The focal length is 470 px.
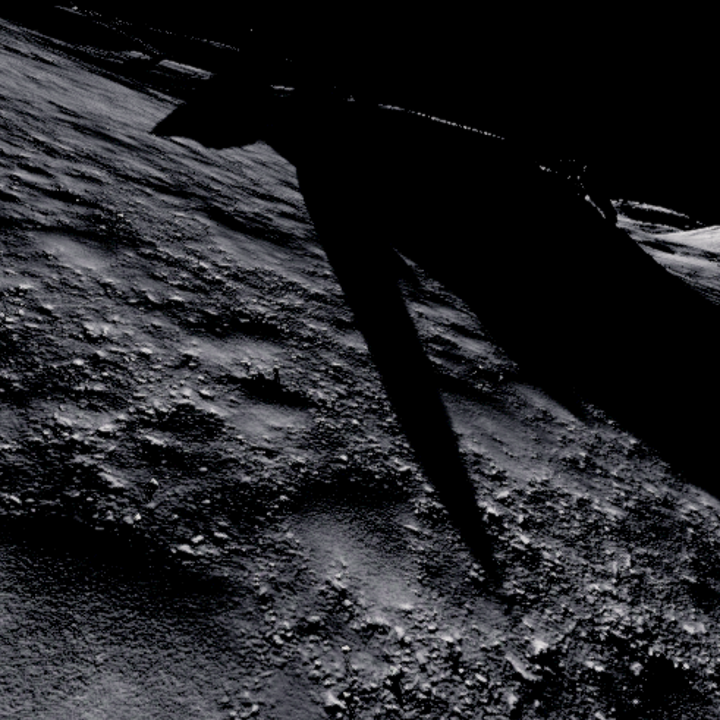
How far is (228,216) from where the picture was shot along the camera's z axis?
757 centimetres

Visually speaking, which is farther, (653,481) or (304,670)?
(653,481)

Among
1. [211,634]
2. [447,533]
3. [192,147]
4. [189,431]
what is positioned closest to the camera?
[211,634]

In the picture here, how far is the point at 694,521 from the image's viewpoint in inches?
206

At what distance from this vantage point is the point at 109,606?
2.21 m

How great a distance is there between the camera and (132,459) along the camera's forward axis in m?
2.91

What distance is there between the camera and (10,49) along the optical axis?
1329cm

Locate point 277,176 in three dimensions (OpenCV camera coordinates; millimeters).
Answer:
(-2135, -4752, 11690)

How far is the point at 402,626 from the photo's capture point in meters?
2.78

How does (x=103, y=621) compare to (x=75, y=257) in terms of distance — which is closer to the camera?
(x=103, y=621)

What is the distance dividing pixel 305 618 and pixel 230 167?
1033cm

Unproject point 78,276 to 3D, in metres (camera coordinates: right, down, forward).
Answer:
(-2.73, -0.81, 4.32)

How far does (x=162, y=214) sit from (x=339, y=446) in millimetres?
4709

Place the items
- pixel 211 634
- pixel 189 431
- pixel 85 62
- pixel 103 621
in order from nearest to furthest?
pixel 103 621, pixel 211 634, pixel 189 431, pixel 85 62

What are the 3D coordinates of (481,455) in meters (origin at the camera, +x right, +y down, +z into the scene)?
(1.14, 0.89, 4.62)

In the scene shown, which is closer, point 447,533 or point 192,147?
point 447,533

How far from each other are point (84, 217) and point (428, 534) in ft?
17.2

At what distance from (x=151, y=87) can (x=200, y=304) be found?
58.9 ft

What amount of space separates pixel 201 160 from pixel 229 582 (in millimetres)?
9918

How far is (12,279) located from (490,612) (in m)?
4.53

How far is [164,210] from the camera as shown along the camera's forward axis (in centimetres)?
669

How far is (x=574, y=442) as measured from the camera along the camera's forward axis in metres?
5.67

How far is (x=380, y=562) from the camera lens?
3.08 meters
